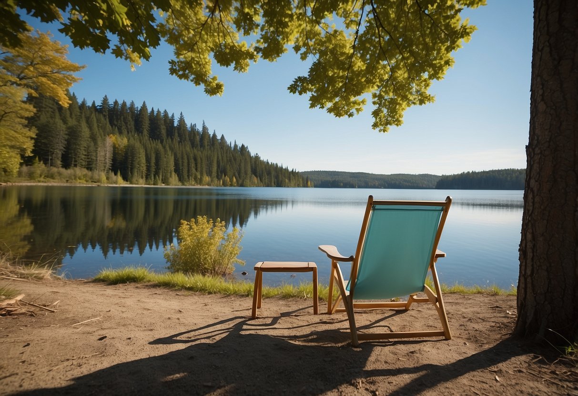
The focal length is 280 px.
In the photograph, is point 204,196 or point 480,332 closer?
point 480,332

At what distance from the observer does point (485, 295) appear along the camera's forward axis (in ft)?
12.5

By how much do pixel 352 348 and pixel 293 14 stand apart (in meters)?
4.42

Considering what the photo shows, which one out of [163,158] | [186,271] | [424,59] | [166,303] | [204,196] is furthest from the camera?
[163,158]

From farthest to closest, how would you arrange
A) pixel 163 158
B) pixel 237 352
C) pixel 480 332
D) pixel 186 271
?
pixel 163 158 > pixel 186 271 > pixel 480 332 > pixel 237 352

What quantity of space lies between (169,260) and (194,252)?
71cm

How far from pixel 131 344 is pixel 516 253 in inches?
483

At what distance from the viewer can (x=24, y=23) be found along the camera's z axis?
242cm

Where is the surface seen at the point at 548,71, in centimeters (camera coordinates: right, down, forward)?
(198, -97, 213)

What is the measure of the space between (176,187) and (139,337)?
66.9 m

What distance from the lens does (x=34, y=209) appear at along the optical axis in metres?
15.0

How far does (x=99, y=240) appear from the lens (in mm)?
9922

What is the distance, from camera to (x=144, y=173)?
60.3 m

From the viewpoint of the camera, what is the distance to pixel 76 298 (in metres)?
3.31

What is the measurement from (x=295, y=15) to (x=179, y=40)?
1.96m

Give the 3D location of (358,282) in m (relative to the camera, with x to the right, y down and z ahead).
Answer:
(0.61, 0.75, 2.47)

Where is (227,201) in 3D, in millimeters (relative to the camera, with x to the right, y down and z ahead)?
(-6289, 314, 28297)

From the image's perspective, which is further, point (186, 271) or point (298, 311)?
point (186, 271)

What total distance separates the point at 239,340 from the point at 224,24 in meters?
4.81

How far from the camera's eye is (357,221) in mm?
17156

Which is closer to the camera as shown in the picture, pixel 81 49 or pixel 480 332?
pixel 480 332

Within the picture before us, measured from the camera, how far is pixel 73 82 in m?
10.4

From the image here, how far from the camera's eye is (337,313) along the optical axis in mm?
3139
